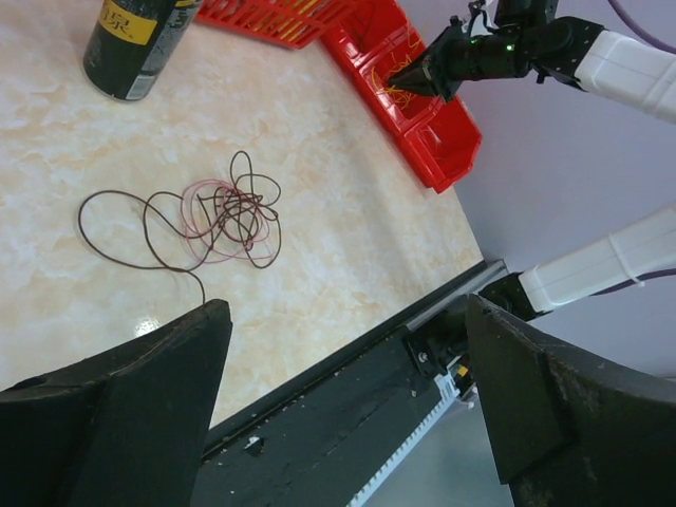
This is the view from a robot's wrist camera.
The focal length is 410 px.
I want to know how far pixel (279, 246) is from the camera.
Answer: 445mm
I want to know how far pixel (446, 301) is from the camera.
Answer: 646mm
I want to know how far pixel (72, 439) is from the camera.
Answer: 64mm
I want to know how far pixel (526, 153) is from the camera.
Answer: 775mm
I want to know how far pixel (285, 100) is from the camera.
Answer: 540mm
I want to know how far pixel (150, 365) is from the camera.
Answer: 89mm
